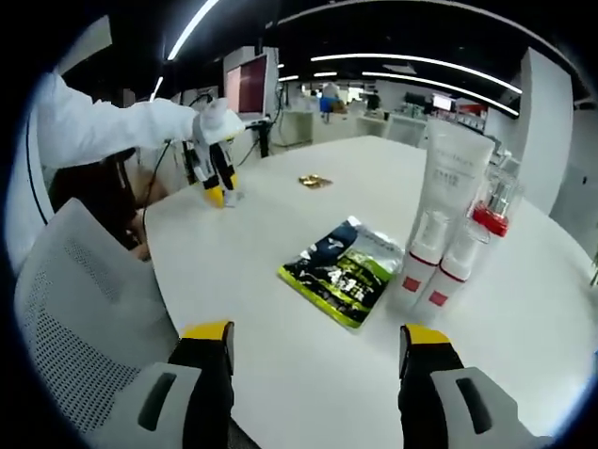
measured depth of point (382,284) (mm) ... 212
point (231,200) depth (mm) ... 400
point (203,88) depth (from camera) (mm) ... 3739
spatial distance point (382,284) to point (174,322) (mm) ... 250
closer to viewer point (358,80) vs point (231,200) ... point (231,200)
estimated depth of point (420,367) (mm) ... 57
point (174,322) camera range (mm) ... 177
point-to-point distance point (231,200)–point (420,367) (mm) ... 407
